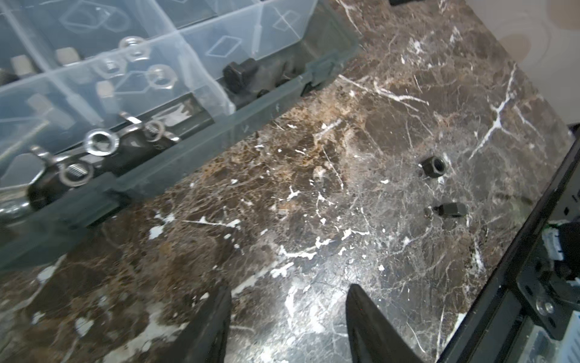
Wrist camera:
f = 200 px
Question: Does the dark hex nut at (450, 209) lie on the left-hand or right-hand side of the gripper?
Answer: Right, that's it.

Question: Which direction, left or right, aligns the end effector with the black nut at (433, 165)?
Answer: For the black nut at (433, 165), it's right.

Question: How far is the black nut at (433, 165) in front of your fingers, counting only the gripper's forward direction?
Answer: 5.9 inches forward.

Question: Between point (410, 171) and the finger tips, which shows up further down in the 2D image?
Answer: The finger tips are further down in the 2D image.

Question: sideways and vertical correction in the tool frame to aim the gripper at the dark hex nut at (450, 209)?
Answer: It's 6.8 inches right and 1.4 inches down.

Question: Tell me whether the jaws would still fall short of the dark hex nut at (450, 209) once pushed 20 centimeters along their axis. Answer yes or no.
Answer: no

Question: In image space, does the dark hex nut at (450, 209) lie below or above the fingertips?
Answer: In the picture, the dark hex nut at (450, 209) is above the fingertips.

